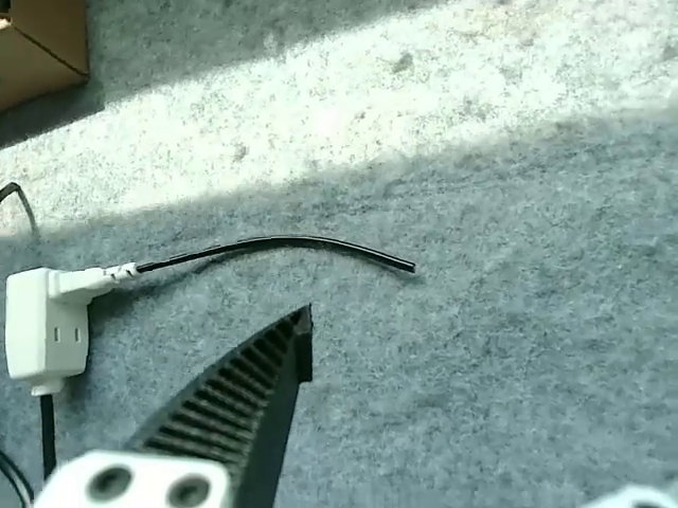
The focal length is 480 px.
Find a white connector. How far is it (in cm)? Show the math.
Pixel: (48, 301)
Endpoints: (69, 272), (74, 374)
Size in the image = sqrt((74 - 69)^2 + (374 - 272)^2) = 102 px
Actual size ≈ 4.7 cm
Depth = focal length * actual size / size in the image = 480 * 4.7 / 102 = 22.1 cm
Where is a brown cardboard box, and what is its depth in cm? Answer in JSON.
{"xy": [43, 32], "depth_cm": 23.7}
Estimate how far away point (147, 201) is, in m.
0.239
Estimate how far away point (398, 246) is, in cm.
20.1
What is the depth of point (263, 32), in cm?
24.1
